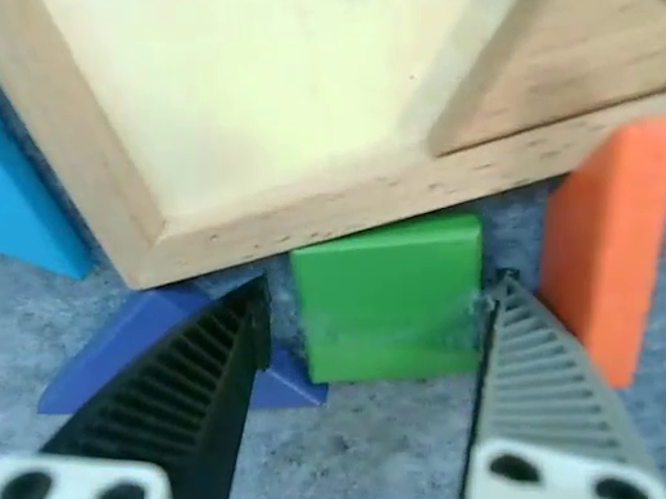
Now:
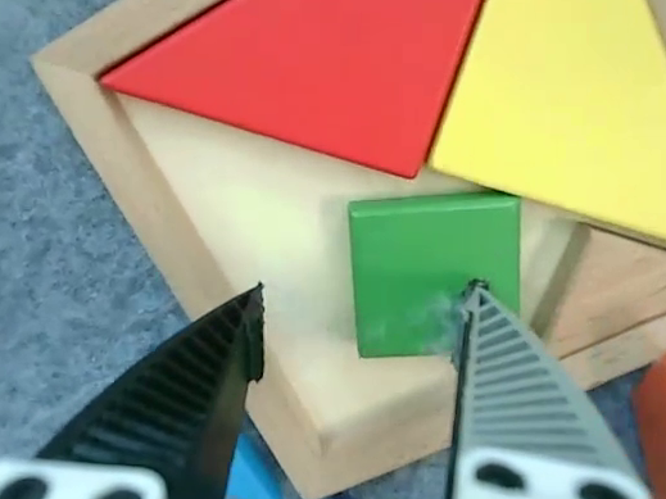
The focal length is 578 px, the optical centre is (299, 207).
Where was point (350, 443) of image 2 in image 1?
[196, 226]
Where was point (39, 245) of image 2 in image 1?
out of view
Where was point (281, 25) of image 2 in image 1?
out of view
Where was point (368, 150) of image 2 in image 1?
out of view
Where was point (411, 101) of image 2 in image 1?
out of view
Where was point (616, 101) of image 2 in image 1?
out of view
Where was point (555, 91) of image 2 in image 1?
out of view
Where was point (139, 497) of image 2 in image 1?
on the gripper
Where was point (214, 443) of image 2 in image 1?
on the gripper
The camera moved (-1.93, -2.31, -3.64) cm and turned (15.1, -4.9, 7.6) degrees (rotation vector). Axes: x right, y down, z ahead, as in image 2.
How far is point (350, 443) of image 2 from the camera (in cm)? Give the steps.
Same point in image 1: (196, 226)
Lens distortion: small
Corrected for the turn = (196, 226) rotated by (-15.1, 4.9, -7.6) degrees = (257, 393)
Shift in x = 257 - 350 = -93 px
Pixels from centre = 257 - 299 = -42 px
Depth = (focal length * move right - pixels from centre * move ahead) / shift = (578 * (-1.93) - (-42) * (-3.64)) / (-93) = (-1115.54 - 152.88) / (-93) = -1268.42 / (-93) = 13.6 cm
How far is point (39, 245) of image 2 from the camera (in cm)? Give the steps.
Same point in image 1: out of view, so can't triangulate
Depth ≈ 13.5 cm
